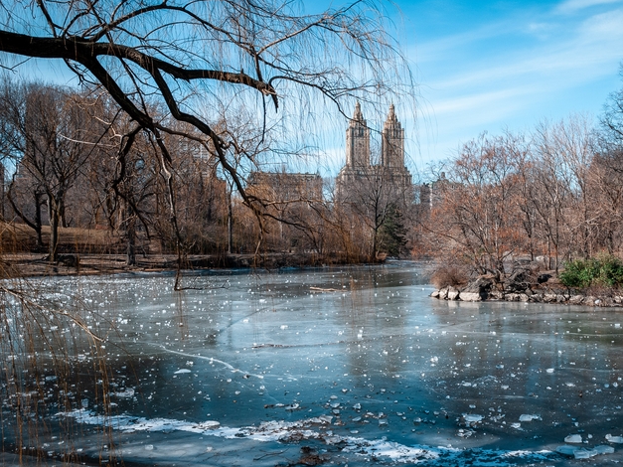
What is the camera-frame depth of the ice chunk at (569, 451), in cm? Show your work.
Edge pixels: (556, 447), (577, 450)
Real size parallel to the image plane ~ 20.2 cm
Size in the image = sqrt((577 - 556)**2 + (450 - 447)**2) = 21 px
Focal length ~ 570 px
Distance = focal length * real size / size in the image = 570 * 20.2 / 21 = 548.3 cm
